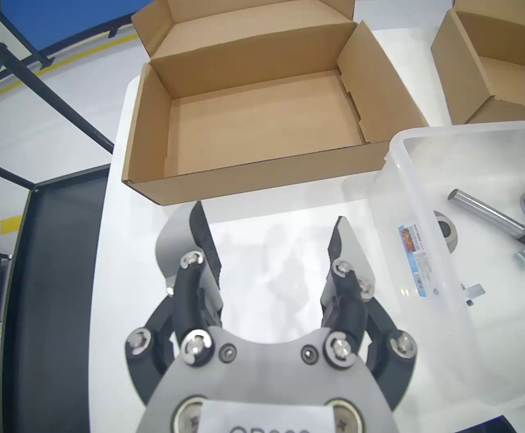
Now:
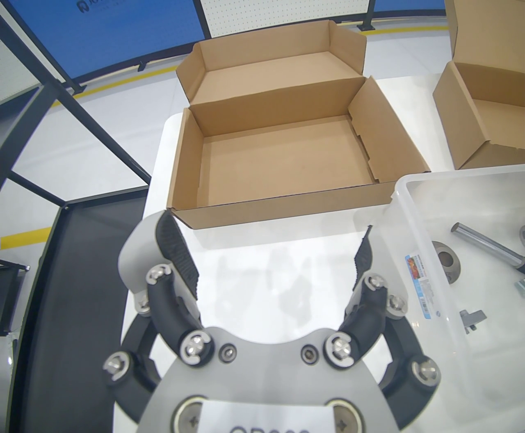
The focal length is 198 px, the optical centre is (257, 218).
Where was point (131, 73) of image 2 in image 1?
[101, 41]
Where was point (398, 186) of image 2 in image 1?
[394, 144]
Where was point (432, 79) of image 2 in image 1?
[429, 32]
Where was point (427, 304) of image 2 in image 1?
[423, 281]
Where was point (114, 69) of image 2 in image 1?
[83, 36]
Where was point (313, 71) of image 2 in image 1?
[297, 17]
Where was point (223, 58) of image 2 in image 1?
[193, 7]
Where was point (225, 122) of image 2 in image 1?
[195, 80]
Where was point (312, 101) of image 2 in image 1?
[295, 51]
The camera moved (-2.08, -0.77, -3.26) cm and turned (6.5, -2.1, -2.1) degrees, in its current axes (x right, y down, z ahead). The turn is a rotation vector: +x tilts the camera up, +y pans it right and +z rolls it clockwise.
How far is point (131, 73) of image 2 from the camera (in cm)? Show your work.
In image 1: (101, 41)
Lens distortion: too large to triangulate
Depth by eye ≈ 160.5 cm
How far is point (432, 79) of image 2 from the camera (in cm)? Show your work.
In image 1: (429, 32)
Lens distortion: too large to triangulate
Depth by eye ≈ 38.6 cm
